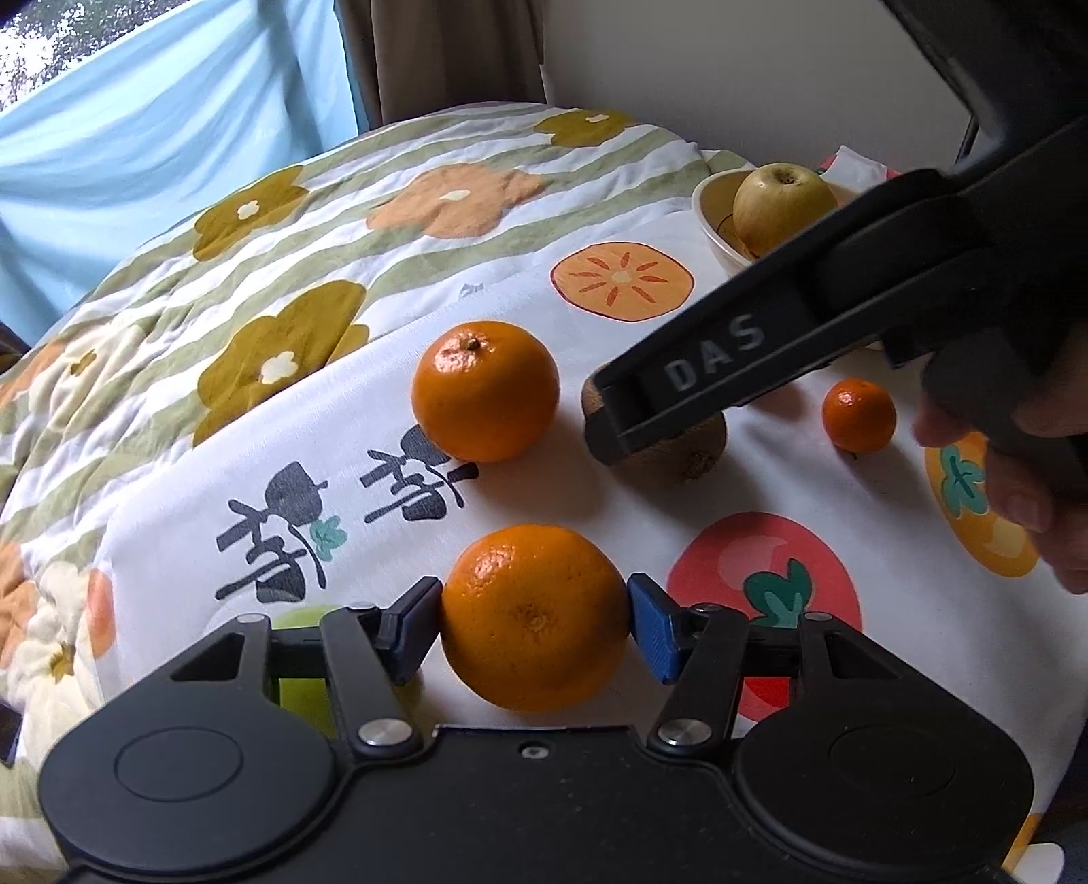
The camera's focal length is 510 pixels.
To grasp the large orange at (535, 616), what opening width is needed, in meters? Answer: around 0.05 m
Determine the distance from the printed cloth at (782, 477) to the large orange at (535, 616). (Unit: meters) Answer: around 0.14 m
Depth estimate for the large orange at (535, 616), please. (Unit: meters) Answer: around 0.12 m
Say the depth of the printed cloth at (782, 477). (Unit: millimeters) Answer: around 203 mm
